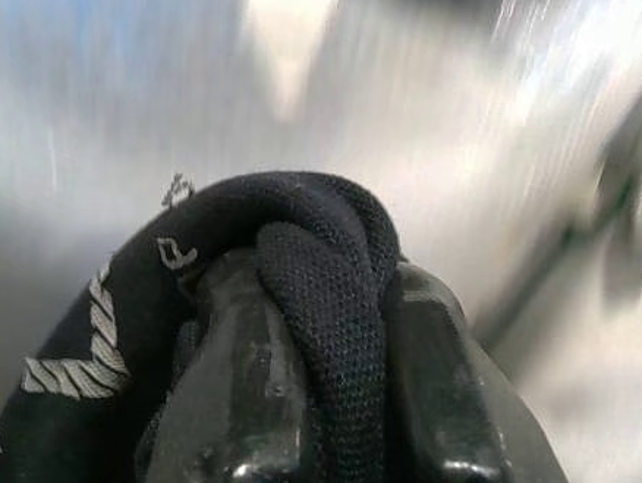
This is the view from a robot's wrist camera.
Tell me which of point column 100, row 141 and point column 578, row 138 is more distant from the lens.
Point column 578, row 138
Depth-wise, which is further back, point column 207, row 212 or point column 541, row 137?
Point column 541, row 137
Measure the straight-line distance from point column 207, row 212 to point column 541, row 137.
29.9 centimeters
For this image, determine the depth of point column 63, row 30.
15.7 centimeters
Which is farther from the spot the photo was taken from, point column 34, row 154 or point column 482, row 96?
Point column 482, row 96
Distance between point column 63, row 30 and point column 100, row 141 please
3.4 centimeters
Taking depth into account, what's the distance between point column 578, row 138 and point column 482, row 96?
10.1 centimeters
